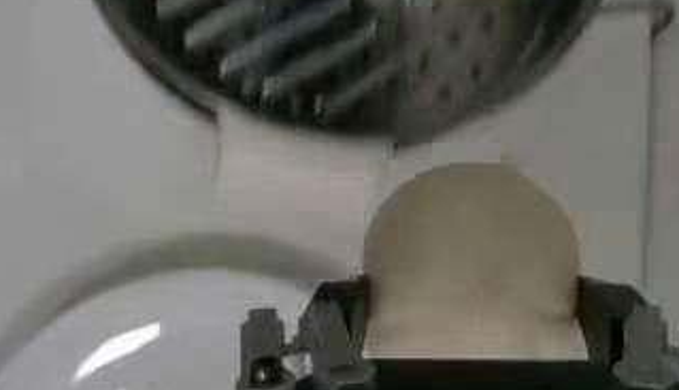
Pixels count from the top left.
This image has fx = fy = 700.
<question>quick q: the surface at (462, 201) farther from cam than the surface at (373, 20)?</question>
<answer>No.</answer>
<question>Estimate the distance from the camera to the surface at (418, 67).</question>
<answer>0.434 metres.</answer>
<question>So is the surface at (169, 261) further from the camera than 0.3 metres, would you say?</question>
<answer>Yes.</answer>
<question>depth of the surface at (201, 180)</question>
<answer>0.551 metres.</answer>
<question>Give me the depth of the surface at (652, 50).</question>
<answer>0.601 metres.</answer>
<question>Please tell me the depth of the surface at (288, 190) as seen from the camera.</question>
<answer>0.557 metres.</answer>
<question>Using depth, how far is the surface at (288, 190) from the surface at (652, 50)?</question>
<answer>0.353 metres.</answer>
